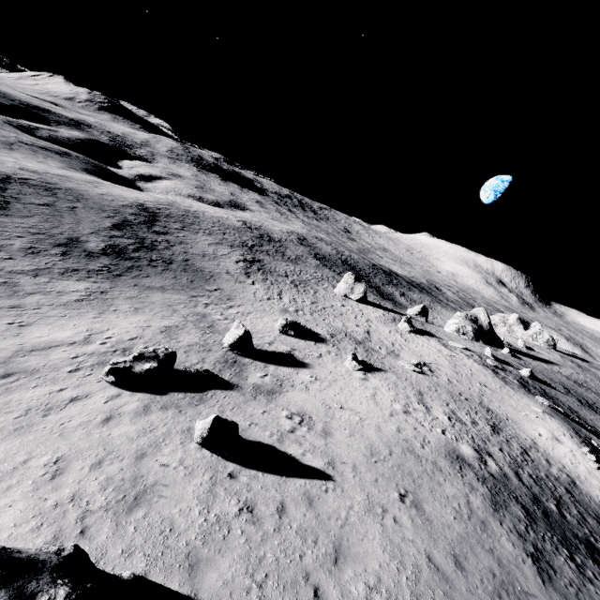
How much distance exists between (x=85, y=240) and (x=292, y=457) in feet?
117

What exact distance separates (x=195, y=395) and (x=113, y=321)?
36.4 feet

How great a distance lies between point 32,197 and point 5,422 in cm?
4079

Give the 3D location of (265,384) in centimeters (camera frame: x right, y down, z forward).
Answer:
(-208, 515, 1822)

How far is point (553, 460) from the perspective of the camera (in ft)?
67.1

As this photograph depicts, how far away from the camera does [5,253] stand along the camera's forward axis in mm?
25438

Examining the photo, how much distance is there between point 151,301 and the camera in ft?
92.8

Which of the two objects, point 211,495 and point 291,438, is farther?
point 291,438

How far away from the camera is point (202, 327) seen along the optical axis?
25.8 meters

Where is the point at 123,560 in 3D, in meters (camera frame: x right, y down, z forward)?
(-4.05, 5.97, 6.88)

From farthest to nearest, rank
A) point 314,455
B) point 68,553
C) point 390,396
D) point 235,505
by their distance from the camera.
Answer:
point 390,396 → point 314,455 → point 235,505 → point 68,553

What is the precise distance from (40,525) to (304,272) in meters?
58.1

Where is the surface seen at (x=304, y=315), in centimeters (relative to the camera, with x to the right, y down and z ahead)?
(56, 204, 3966)

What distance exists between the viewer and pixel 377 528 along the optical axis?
31.9 feet

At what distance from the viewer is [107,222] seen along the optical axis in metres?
41.9

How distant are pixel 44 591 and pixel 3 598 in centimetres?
44

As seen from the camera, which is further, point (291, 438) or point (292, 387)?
point (292, 387)

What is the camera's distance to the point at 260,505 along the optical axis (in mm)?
9227

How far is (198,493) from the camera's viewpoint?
30.0 feet

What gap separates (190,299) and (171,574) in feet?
93.0

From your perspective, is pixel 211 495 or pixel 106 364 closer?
pixel 211 495

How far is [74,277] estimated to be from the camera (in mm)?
26812

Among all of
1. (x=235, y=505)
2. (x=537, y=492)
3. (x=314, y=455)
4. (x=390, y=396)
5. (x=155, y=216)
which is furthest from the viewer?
(x=155, y=216)
